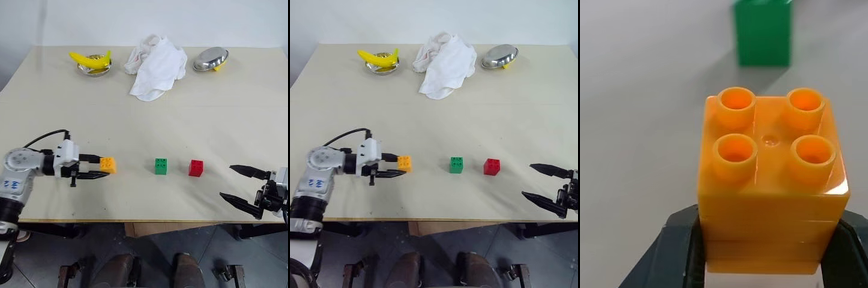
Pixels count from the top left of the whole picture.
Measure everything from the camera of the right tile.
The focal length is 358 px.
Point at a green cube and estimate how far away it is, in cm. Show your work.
Position in the image: (763, 21)
Endpoints: (733, 20), (791, 22)
Size in pixels = √((791 − 733)² + (22 − 20)²) = 58 px
True size ≈ 3.3 cm
Depth = focal length × true size / size in pixels = 358 × 3.3 / 58 = 20.4 cm
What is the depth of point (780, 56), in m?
0.209
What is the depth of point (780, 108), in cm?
9.3
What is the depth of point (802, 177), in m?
0.076
